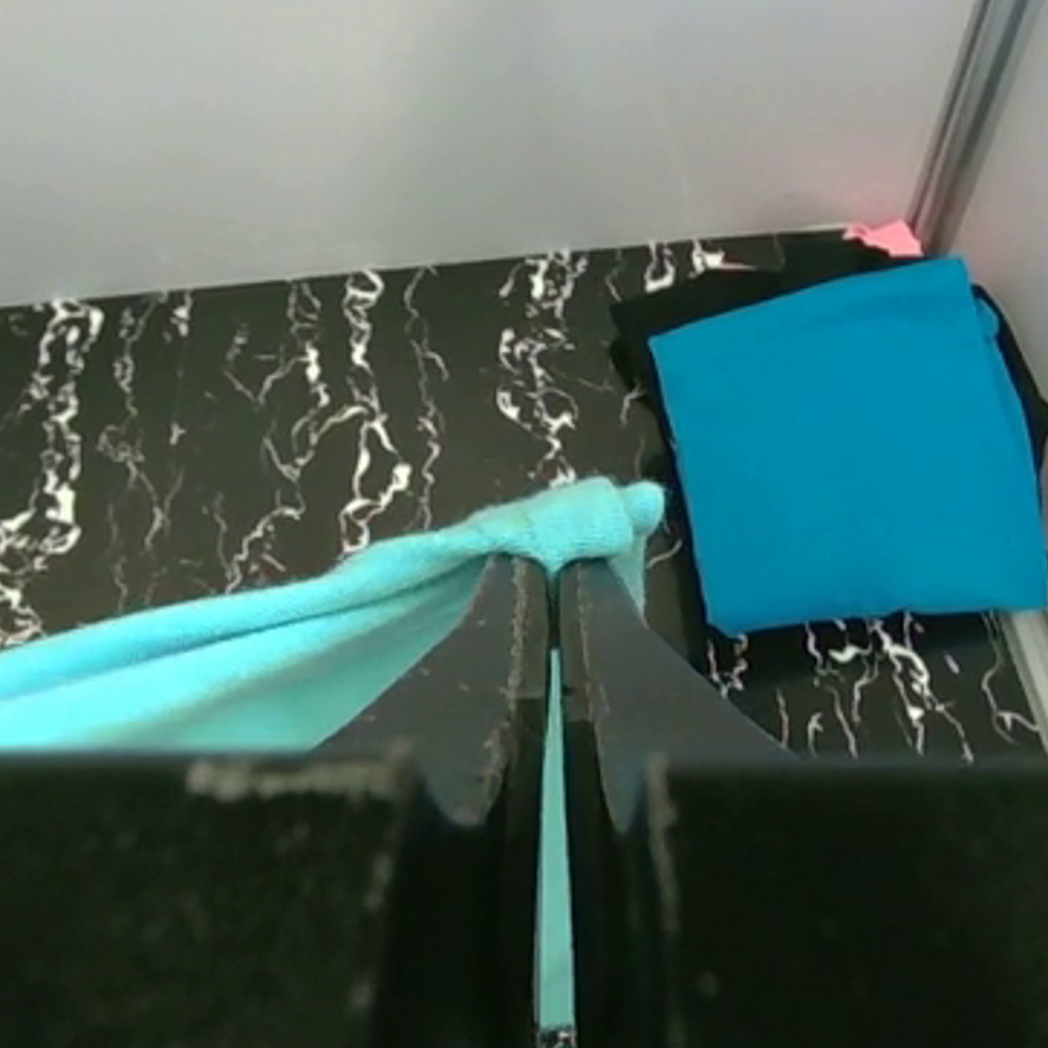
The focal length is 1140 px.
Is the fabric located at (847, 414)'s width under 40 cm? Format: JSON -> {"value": true}
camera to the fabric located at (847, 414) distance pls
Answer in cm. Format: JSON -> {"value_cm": 66.4}
